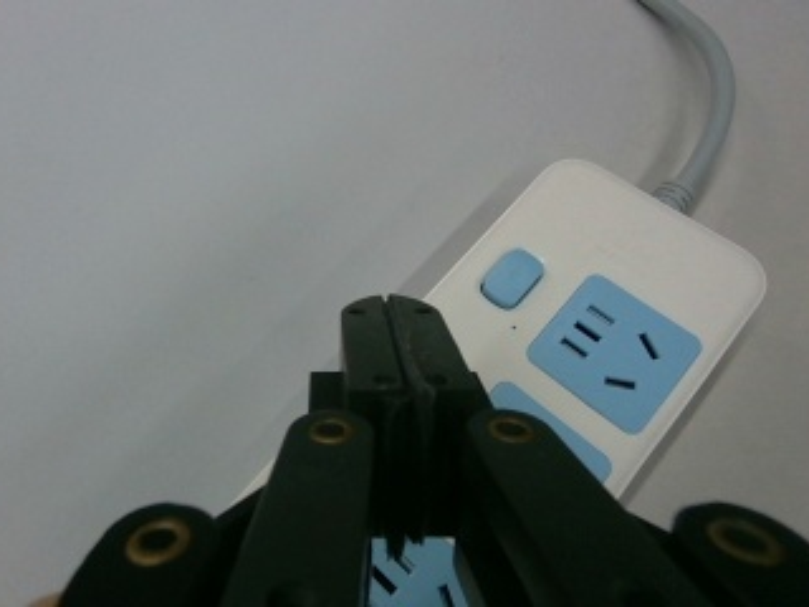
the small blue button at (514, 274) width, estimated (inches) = 0.5
